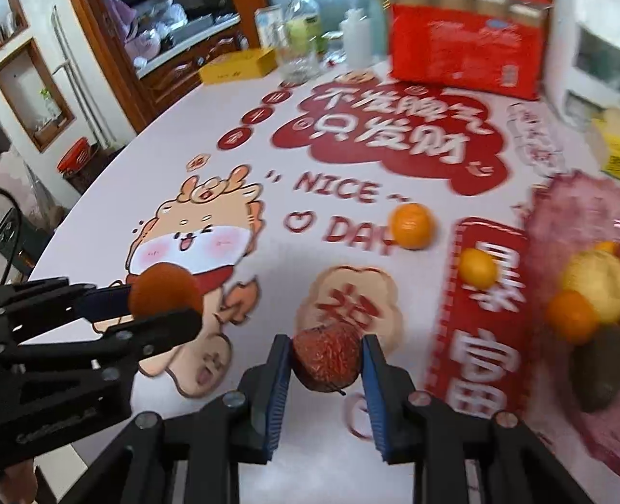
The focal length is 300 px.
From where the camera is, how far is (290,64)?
0.49 m

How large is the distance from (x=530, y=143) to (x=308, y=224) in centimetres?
34.1

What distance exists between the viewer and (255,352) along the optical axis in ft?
0.73

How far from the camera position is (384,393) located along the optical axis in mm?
79

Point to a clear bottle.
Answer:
(301, 38)

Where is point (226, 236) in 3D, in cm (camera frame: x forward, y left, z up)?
(30.2, 8.8, 1.7)

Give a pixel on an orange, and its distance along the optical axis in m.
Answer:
[570,315], 0.131 m

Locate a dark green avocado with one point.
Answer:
(606, 368)

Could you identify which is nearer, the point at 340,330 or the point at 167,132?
the point at 340,330

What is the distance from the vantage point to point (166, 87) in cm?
120.6

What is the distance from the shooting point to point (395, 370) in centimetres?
9.0

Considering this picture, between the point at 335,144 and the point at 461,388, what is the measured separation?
310 millimetres

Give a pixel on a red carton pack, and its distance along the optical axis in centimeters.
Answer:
(466, 47), 35.0 centimeters

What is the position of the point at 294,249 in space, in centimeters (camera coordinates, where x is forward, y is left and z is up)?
(27.5, 1.5, 0.3)

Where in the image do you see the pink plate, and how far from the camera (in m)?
(560, 204), 0.188 m

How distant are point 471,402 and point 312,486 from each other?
0.13 meters

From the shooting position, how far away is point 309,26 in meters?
0.49

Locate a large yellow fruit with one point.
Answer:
[594, 279]

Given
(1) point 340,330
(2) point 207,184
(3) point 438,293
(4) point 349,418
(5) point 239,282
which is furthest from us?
(2) point 207,184

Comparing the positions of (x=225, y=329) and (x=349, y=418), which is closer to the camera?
(x=349, y=418)

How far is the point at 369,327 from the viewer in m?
0.22

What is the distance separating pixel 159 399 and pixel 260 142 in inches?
13.51

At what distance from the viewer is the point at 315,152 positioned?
35.7 centimetres
